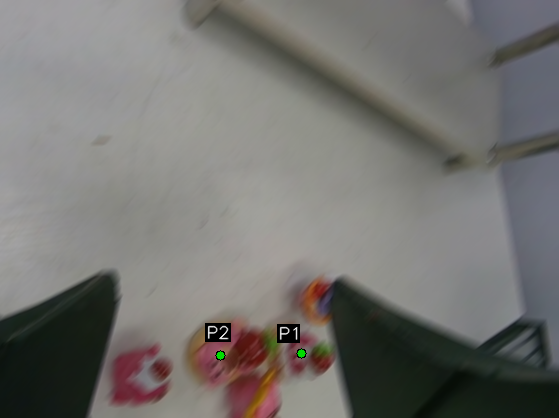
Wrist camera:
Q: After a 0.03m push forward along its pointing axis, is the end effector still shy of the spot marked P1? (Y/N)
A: Y.
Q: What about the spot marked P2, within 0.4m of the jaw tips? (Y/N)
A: Y.
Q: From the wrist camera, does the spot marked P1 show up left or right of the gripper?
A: right
